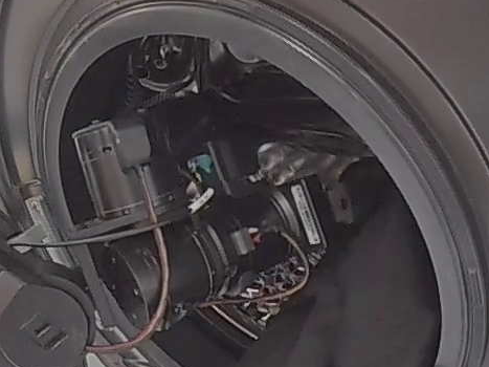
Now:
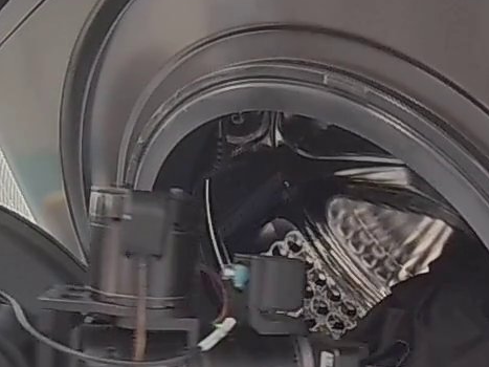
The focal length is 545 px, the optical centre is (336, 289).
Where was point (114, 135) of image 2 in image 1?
[23, 73]
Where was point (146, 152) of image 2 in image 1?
[53, 87]
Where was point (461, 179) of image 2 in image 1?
[351, 92]
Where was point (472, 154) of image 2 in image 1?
[361, 66]
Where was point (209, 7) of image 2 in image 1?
out of view
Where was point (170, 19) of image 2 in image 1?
out of view
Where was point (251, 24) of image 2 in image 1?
out of view
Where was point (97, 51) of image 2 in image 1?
out of view
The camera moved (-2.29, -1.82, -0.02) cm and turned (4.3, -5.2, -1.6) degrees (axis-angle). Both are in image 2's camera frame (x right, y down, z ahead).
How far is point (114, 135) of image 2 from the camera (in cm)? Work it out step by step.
In image 1: (23, 73)
Lens distortion: too large to triangulate
Depth ≈ 32.9 cm
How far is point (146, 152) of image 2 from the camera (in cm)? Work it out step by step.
In image 1: (53, 87)
Lens distortion: too large to triangulate
Depth ≈ 31.8 cm
